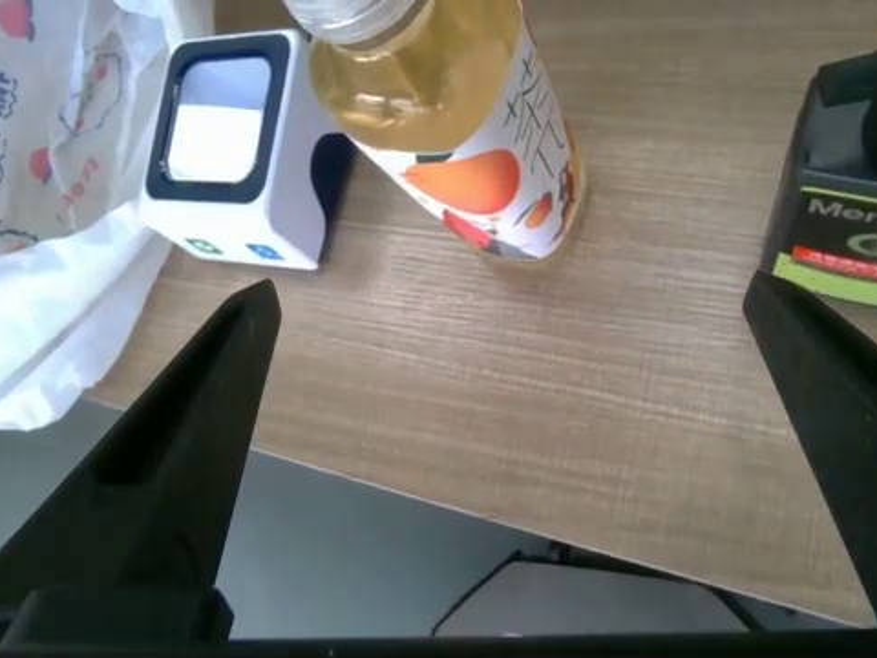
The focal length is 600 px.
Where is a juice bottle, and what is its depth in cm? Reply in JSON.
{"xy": [464, 110], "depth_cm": 17.5}
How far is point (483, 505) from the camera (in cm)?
27.7
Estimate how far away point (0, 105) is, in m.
0.44
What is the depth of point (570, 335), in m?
0.28
